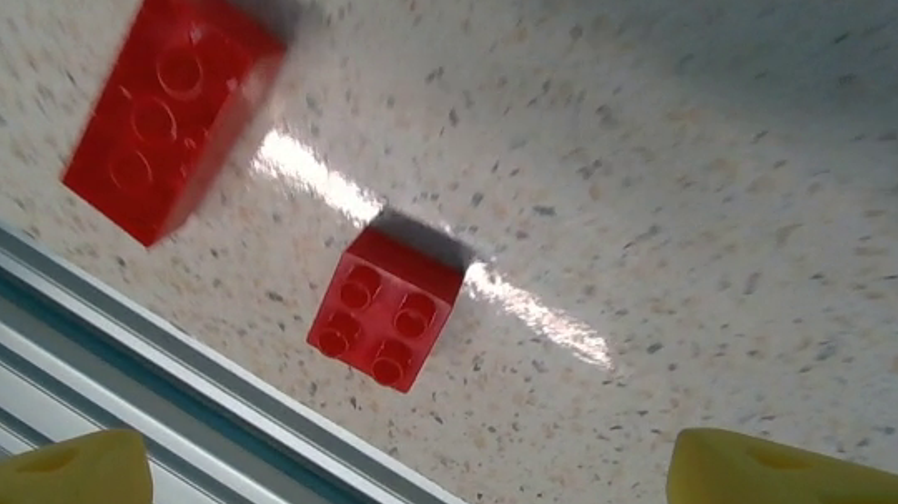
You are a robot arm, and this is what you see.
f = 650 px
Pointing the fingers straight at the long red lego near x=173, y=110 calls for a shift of 58 mm to the left and 24 mm up.
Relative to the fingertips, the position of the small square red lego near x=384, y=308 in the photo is higher.
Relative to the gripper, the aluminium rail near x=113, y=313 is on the left.
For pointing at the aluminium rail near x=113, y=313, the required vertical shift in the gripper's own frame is down.
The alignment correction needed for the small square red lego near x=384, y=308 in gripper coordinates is 5 mm to the left and 24 mm down.
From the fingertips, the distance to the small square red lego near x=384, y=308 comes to 79 mm.
